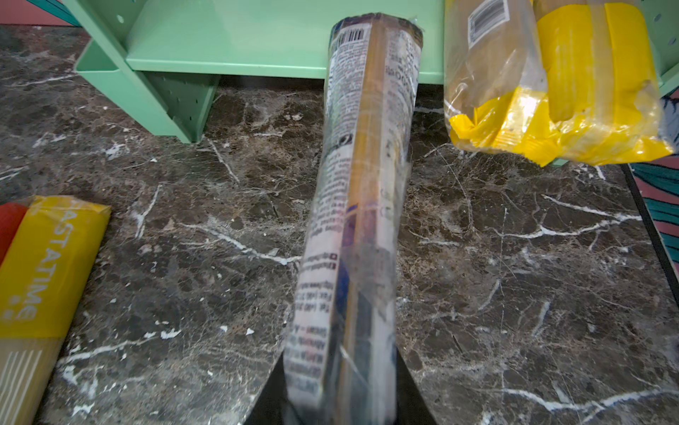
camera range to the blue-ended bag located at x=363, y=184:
8.6 centimetres
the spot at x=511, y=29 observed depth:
14.9 centimetres
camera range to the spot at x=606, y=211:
29.9 centimetres
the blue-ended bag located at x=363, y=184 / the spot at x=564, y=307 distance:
31.4 centimetres
